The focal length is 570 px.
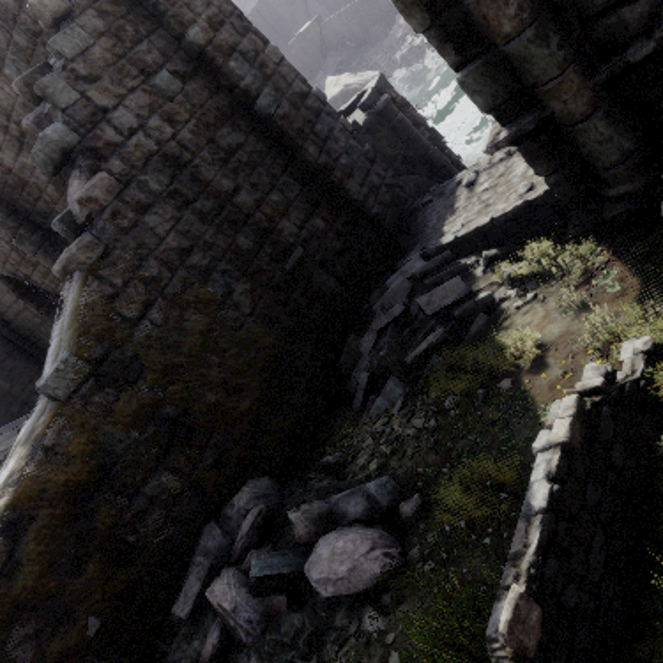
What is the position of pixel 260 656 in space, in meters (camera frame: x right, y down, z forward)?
(-0.68, 3.20, 5.76)

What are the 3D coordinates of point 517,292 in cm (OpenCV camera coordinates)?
(258, -55, 769)

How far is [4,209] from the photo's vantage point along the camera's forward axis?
15.8 meters

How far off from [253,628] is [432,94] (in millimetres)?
28875

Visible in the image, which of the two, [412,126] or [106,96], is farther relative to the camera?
[412,126]

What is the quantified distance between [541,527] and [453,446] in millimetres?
2805

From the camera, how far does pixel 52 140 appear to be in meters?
7.53

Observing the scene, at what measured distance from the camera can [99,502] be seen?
6968 millimetres

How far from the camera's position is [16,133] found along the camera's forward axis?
13.1 m

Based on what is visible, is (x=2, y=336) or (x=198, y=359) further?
(x=2, y=336)

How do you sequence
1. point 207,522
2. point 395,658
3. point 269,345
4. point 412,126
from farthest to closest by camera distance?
point 412,126 > point 269,345 > point 207,522 > point 395,658

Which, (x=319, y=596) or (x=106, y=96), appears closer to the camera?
(x=319, y=596)

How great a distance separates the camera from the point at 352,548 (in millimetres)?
5725

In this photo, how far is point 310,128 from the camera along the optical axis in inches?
394

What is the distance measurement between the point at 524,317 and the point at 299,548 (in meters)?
3.94

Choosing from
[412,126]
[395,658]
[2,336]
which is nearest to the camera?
[395,658]

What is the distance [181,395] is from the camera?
307 inches

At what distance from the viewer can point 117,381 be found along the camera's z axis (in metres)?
7.40

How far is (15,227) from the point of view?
16.1 m

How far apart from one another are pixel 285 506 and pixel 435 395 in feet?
7.83

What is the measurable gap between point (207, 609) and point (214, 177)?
6.07 m

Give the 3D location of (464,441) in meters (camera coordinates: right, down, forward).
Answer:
(1.49, 1.21, 6.29)

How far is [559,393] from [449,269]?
10.5 feet
